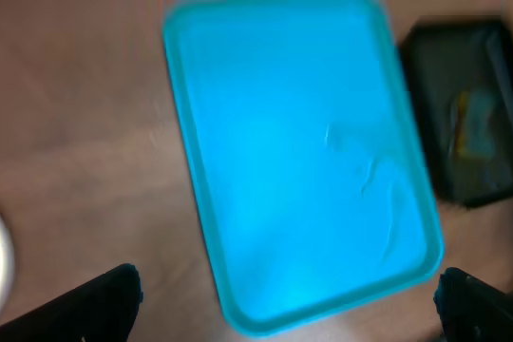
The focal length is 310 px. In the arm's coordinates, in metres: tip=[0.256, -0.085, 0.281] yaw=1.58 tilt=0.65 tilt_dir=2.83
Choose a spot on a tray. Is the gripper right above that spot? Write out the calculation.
Tray: pixel (312, 186)
Spot straight below the gripper: (231, 234)
Error right in the image ~ 0.100 m
Error up in the image ~ 0.061 m
Image right, in the arm's axes = (cos(yaw), sin(yaw)) = (cos(1.58), sin(1.58)) = (-0.009, 1.000)
Image up, in the arm's axes = (-sin(yaw), cos(yaw)) = (-1.000, -0.009)
Move = error right * image right + error up * image up = 0.100 * (-0.009, 1.000) + 0.061 * (-1.000, -0.009) = (-0.062, 0.099) m
Goal = tip + move = (0.256, -0.085) + (-0.062, 0.099) = (0.194, 0.014) m
Distance to move = sqrt((-0.062)**2 + 0.099**2) = 0.117 m
Lined up (within 0.02 m)? 0.117 >= 0.02, so no
